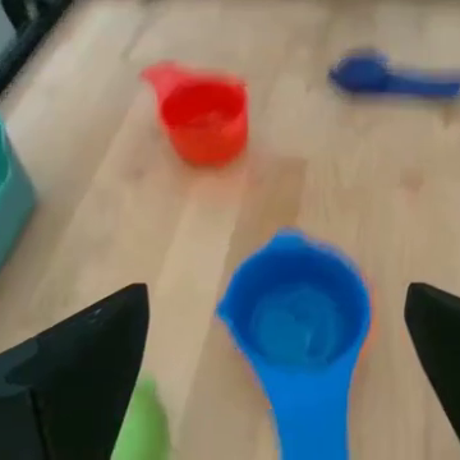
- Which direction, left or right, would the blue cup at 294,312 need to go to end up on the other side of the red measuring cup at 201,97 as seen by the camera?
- Left.
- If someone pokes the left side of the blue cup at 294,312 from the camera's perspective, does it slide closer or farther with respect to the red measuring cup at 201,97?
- Farther.
